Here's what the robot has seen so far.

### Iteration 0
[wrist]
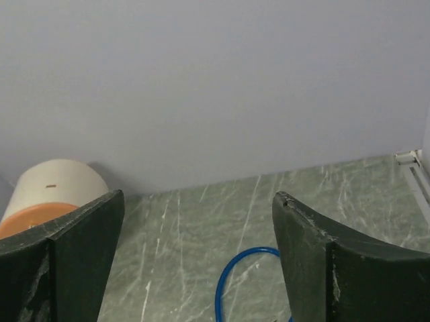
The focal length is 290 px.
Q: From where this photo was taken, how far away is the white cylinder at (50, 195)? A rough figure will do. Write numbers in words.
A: Sixty-five centimetres
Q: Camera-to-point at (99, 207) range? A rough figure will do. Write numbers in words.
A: Eleven centimetres

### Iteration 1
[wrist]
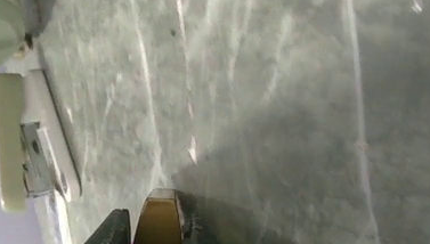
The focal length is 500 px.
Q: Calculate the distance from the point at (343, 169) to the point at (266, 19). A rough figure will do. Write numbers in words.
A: Four centimetres
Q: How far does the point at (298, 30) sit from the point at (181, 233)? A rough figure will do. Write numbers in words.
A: Six centimetres
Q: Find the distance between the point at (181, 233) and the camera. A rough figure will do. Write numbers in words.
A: Thirteen centimetres
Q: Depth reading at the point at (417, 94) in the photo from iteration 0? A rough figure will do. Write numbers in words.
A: Fifty-nine centimetres
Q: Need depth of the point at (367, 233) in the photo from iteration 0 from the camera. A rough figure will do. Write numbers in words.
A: Sixty centimetres

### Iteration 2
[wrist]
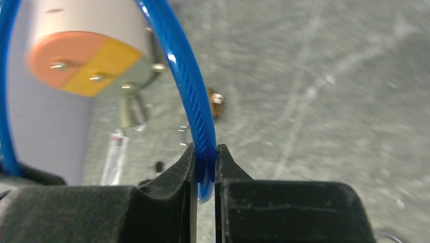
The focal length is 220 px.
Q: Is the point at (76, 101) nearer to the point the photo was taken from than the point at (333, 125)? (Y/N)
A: N
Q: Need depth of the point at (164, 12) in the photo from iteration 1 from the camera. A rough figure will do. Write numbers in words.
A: Seventeen centimetres
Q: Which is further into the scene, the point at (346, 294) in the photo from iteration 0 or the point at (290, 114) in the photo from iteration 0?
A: The point at (290, 114) in the photo from iteration 0
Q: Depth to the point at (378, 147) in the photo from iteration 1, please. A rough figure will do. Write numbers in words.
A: Ten centimetres
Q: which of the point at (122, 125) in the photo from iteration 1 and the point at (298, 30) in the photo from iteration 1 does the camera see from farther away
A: The point at (122, 125) in the photo from iteration 1
